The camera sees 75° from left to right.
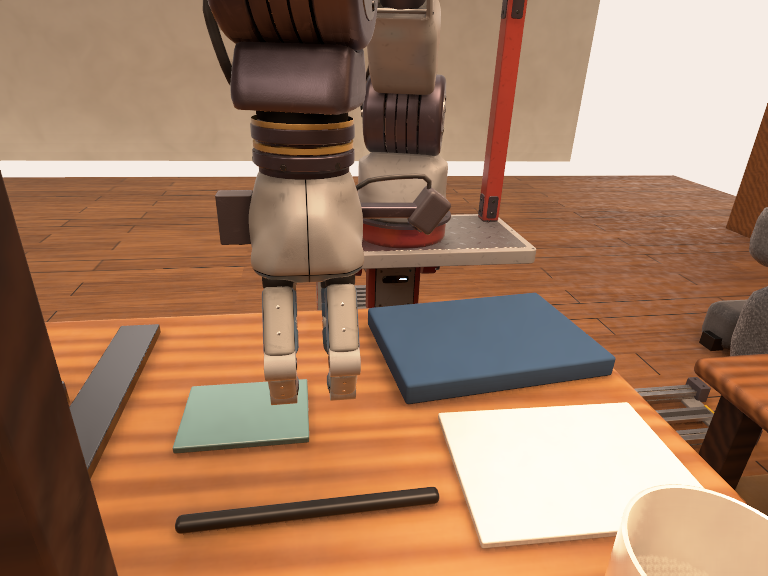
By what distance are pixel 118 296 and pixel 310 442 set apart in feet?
7.200

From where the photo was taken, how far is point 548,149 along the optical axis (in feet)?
18.744

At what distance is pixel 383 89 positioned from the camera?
74.5cm

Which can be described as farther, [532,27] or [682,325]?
[532,27]

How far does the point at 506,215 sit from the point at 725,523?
11.741 ft

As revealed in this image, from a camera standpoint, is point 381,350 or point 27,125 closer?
point 381,350

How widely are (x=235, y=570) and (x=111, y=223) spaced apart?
3432 mm

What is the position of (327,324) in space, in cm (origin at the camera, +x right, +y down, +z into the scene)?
(-3.3, 2.1, 29.6)

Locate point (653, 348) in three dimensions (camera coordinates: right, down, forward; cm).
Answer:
(111.8, 25.1, 208.7)

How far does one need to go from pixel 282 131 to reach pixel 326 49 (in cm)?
4.7

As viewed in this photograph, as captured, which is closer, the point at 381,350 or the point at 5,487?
the point at 5,487

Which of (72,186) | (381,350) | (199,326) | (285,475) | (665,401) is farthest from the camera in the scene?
(72,186)

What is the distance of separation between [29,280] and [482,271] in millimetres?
2643

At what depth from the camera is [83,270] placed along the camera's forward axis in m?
2.612

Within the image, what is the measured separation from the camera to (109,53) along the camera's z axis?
466.1cm

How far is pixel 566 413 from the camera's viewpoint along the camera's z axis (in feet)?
1.793

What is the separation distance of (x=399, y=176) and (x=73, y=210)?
392.2 centimetres

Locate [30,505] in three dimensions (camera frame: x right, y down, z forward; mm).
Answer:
(-155, 95, 220)

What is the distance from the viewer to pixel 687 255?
310.7cm

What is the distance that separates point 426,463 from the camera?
0.484 meters

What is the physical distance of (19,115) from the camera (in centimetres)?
476.1

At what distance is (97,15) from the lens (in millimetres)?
4524

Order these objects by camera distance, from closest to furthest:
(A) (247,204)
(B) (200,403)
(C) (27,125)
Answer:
(A) (247,204) < (B) (200,403) < (C) (27,125)
